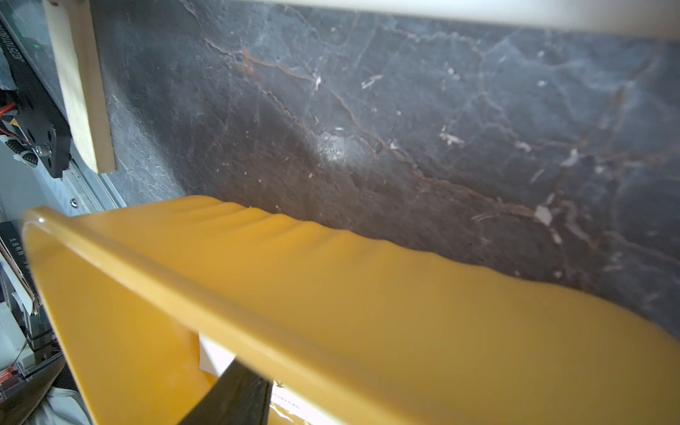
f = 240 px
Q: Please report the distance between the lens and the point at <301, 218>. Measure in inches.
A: 4.4 in.
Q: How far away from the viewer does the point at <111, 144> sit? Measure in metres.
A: 0.180 m.
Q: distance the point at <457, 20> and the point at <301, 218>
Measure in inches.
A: 3.4 in.
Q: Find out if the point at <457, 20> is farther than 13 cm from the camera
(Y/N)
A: N.
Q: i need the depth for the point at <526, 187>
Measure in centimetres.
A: 6.9 cm.
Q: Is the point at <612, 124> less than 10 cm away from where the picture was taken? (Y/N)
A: Y.
